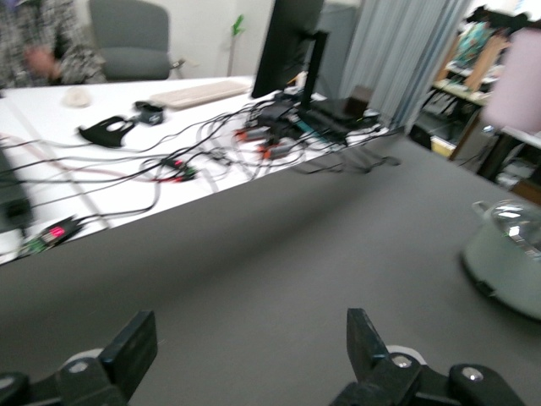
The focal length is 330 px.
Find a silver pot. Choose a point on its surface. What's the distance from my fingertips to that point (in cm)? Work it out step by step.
Where the fingertips would meet: pixel (252, 330), depth ≈ 16.4 cm
Silver pot: pixel (502, 254), depth ≈ 64.4 cm
Ahead = object depth - fingertip depth = 64.4 - 16.4 = 48.0 cm
Right of the fingertips ≈ 46.5 cm
Down from the fingertips ≈ 3.2 cm
Total distance = √(ahead² + right² + down²) = √(48.0² + 46.5² + 3.2²) = 66.9 cm
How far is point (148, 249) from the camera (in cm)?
58.1
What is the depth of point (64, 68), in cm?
132.2
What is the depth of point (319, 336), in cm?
51.7
